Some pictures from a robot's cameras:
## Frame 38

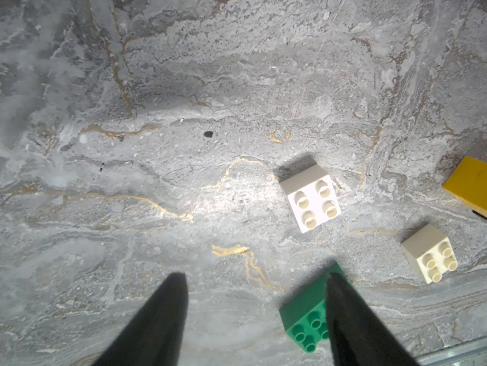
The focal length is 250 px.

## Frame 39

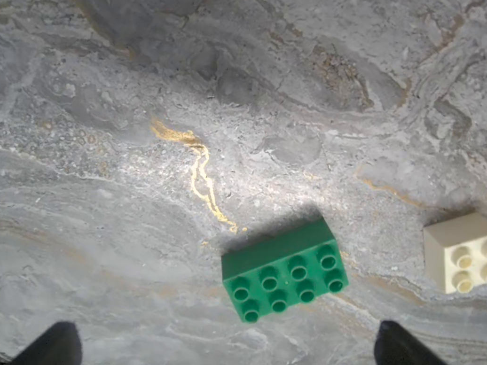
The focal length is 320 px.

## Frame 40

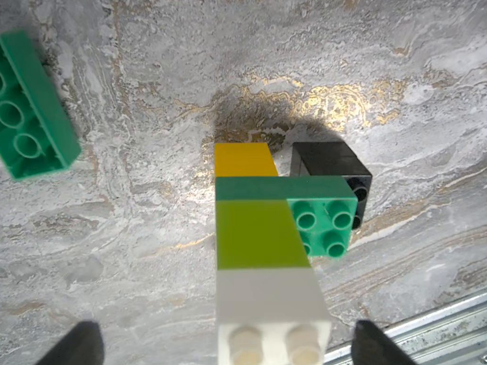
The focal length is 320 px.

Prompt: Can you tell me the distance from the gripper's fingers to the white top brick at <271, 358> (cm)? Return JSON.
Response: {"value_cm": 1.4}

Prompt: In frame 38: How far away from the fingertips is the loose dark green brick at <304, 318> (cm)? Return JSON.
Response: {"value_cm": 13.9}

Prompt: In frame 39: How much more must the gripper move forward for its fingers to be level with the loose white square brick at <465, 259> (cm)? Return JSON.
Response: {"value_cm": 6.9}

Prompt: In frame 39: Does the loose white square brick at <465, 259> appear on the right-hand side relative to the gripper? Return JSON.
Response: {"value": true}

